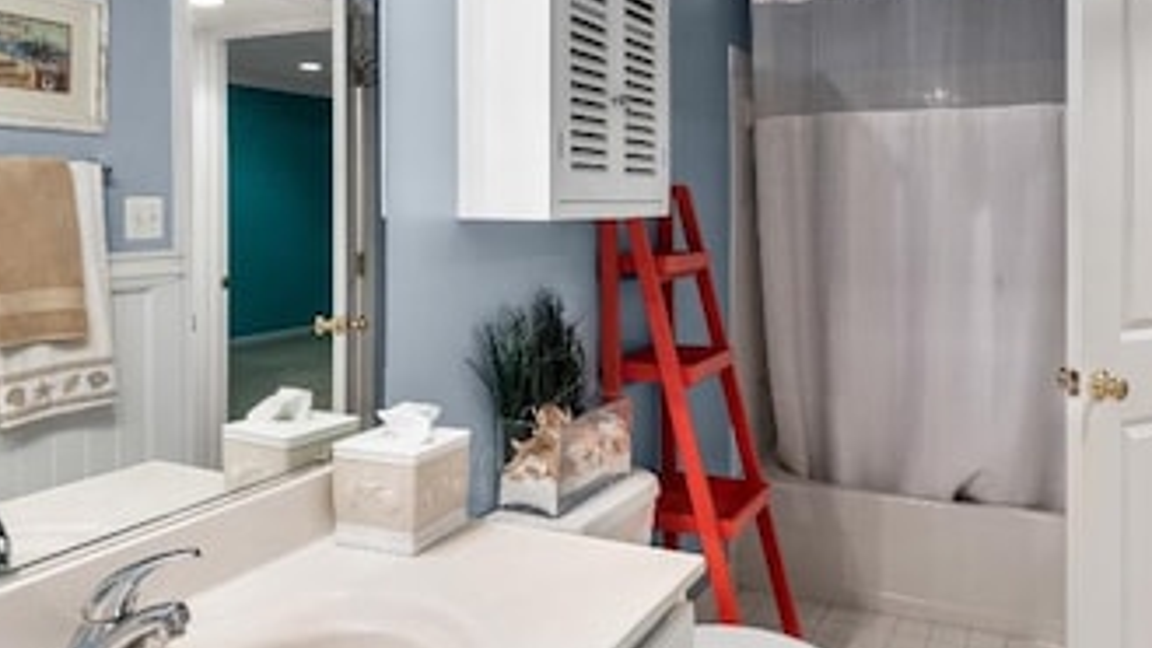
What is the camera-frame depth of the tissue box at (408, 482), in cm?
131.6
